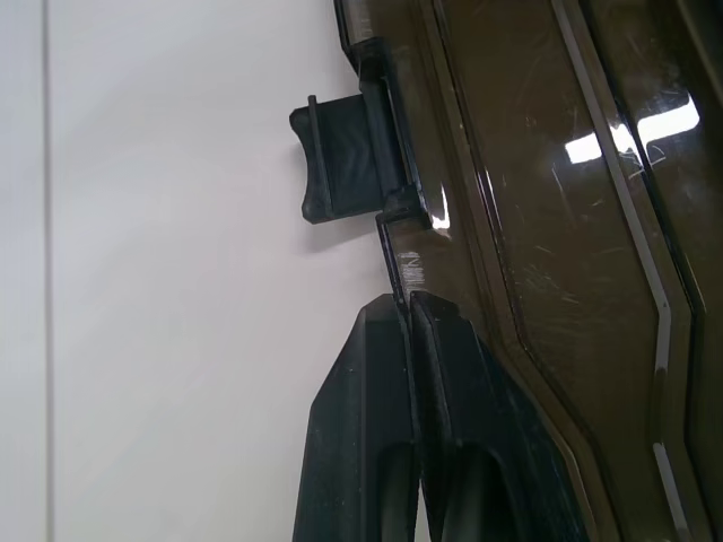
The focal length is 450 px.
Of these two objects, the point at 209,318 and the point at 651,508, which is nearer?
the point at 651,508

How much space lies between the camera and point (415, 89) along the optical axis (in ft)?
0.382

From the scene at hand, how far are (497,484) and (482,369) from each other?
1.7 cm

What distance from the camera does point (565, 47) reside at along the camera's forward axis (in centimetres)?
11.4

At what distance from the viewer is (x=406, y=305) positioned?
95mm

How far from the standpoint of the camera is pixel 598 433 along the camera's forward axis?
0.097 m

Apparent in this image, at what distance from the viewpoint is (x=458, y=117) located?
0.375 feet

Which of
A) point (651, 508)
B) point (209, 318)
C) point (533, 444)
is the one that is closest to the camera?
point (533, 444)

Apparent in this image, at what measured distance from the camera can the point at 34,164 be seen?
17.0 cm

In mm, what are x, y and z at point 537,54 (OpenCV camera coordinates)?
(46, -57, 115)

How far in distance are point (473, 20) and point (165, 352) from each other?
0.427ft

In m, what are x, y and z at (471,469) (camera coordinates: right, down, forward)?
(0.015, 0.027, 0.060)

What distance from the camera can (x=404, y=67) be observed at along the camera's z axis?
11.8 centimetres

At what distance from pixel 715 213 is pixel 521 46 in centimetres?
6.2

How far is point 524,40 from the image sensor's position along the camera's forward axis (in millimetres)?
116

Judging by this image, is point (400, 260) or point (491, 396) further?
point (400, 260)

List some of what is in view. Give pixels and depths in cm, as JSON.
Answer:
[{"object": "black latch", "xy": [340, 158], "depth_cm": 11.5}]

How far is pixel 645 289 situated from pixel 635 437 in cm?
3.2
